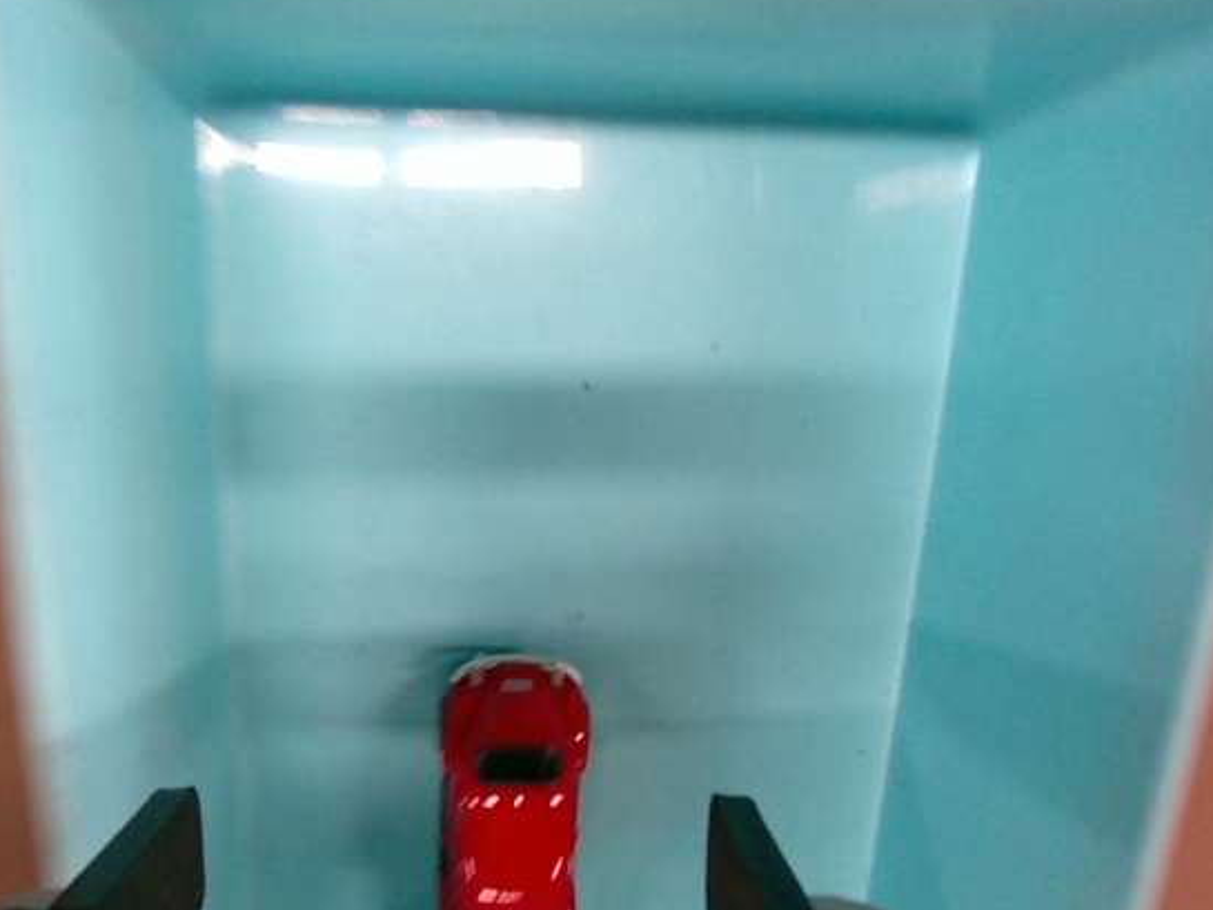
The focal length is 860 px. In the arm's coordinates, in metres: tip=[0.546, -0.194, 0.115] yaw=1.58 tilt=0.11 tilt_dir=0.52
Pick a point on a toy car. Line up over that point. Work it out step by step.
Toy car: at (517, 735)
Spot straight below the gripper: (462, 616)
Offset right in the image ≈ 0.015 m
Offset up in the image ≈ -0.019 m
Image right, in the arm's axes = (cos(yaw), sin(yaw)) = (cos(1.58), sin(1.58)) = (-0.009, 1.000)
Image up, in the arm's axes = (-sin(yaw), cos(yaw)) = (-1.000, -0.009)
Move = offset right * image right + offset up * image up = 0.015 * (-0.009, 1.000) + (-0.019) * (-1.000, -0.009) = (0.019, 0.015) m
Target = tip + move = (0.546, -0.194) + (0.019, 0.015) = (0.565, -0.179) m
Length of the move = sqrt(0.019^2 + 0.015^2) = 0.024 m
Lined up before moving (within 0.02 m)? 0.024 >= 0.02, so no
